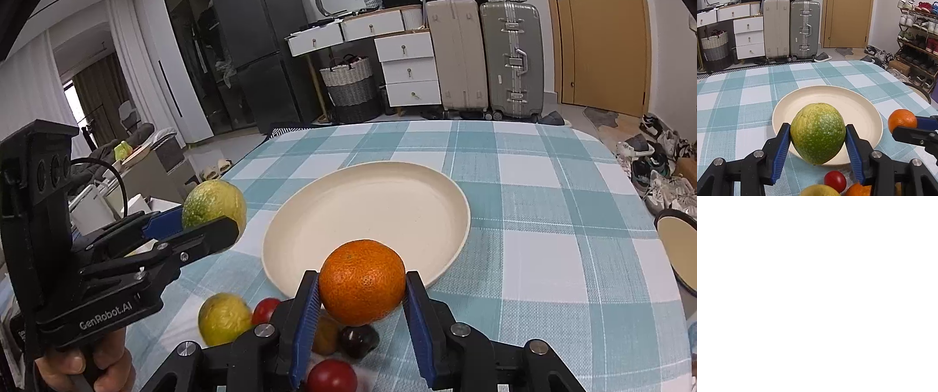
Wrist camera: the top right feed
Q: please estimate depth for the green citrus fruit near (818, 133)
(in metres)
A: 0.10
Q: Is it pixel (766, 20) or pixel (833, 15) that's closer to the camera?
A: pixel (766, 20)
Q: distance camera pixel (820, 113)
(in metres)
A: 0.11
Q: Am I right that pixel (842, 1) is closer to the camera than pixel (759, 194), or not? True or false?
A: False.
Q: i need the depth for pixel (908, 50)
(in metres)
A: 1.77
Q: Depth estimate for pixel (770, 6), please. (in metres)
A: 1.51
